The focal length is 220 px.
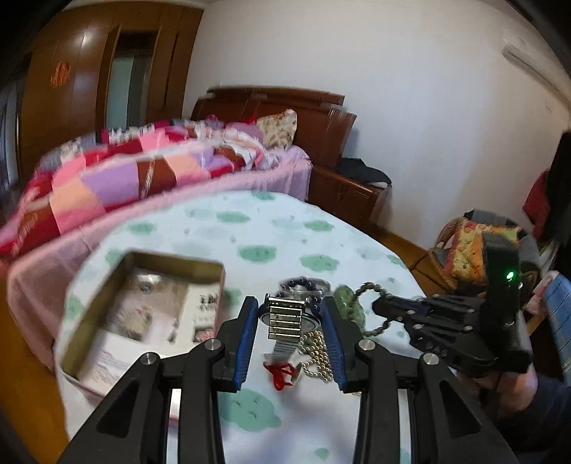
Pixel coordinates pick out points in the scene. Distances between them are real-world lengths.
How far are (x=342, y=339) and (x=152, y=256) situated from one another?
271 mm

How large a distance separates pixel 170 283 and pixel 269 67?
2386 millimetres

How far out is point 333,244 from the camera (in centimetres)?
42.7

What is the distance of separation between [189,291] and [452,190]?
5.924ft

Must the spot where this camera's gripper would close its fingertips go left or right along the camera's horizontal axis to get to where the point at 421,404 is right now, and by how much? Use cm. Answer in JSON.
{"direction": "right", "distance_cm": 4.6}

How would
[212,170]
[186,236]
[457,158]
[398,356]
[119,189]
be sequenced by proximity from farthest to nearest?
[457,158] > [212,170] > [119,189] > [186,236] > [398,356]

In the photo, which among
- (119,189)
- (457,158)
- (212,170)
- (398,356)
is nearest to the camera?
(398,356)

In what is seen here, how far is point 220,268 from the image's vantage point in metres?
0.273

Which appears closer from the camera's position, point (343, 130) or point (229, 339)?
point (229, 339)

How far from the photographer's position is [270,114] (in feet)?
5.550

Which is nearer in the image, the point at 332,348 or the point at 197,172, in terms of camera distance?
the point at 332,348

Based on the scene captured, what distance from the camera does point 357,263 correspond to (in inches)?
15.33

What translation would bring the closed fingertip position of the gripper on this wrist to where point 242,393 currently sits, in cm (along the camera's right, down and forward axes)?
(-4.4, 11.0, 4.7)

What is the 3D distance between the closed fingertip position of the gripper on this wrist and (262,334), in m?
0.137

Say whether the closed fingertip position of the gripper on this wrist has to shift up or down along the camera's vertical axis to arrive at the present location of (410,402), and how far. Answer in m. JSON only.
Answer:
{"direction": "down", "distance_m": 0.025}

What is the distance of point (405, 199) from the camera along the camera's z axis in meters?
1.573

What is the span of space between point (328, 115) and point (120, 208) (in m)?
1.540

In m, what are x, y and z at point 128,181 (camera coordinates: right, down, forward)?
(-0.612, -0.246, 0.653)

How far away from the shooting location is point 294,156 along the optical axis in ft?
5.053

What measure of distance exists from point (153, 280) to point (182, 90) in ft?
11.869

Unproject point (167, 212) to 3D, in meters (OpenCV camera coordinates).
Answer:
(-0.254, -0.071, 0.410)

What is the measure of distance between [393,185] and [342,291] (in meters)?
1.613

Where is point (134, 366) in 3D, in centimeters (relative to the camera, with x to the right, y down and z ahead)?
(-5.6, 4.4, 5.7)

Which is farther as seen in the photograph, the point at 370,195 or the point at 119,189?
the point at 370,195

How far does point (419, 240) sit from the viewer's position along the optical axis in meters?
1.620

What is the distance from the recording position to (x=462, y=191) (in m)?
1.251

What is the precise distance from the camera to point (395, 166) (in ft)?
4.974
